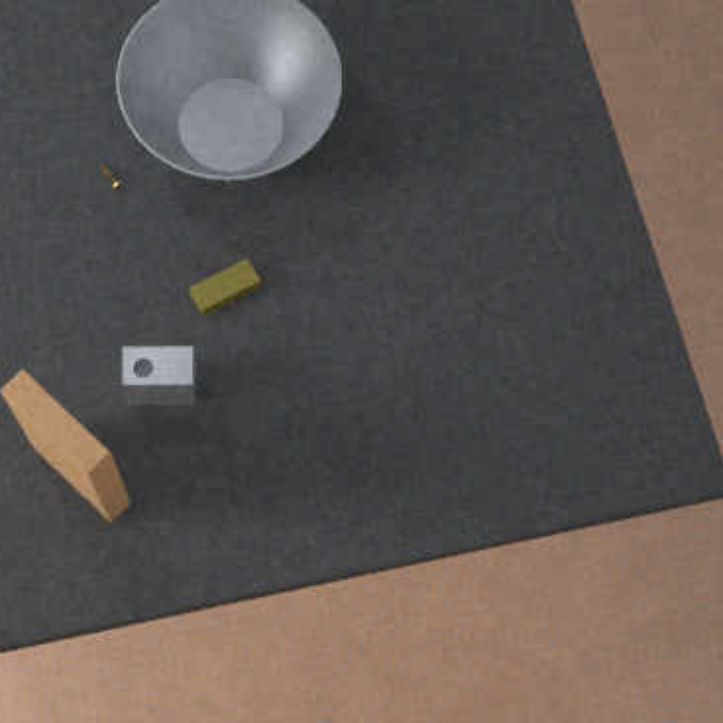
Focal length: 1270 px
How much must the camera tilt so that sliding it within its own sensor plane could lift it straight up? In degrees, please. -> 69
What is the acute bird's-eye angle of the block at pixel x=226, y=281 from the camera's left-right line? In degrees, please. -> 30
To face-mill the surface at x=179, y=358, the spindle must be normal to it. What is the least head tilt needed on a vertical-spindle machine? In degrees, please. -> 0
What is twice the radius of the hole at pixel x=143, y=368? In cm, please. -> 1.8
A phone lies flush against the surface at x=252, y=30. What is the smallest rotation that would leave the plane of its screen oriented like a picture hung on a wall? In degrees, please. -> 32
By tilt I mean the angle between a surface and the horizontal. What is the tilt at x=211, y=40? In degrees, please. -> 56
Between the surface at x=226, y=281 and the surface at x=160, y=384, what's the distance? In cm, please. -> 13.8
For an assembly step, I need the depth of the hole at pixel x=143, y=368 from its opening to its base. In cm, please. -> 1.6
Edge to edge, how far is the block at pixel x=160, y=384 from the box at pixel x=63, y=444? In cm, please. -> 6.5
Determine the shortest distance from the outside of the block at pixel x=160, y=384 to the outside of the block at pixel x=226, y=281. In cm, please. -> 5.3
